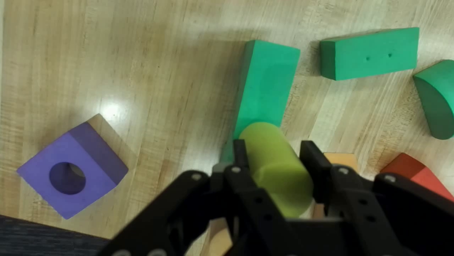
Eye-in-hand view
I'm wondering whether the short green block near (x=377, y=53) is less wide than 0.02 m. no
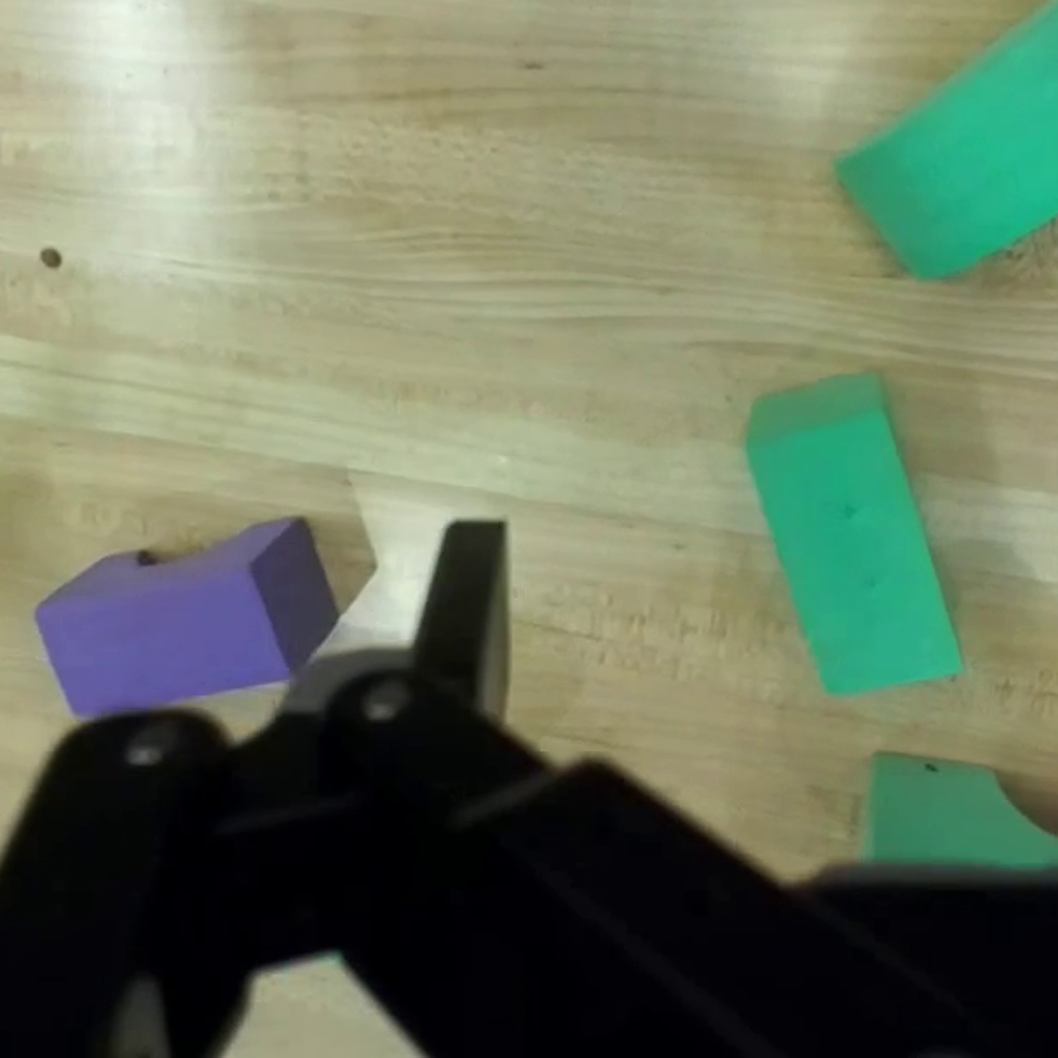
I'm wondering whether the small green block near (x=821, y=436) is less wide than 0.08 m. yes
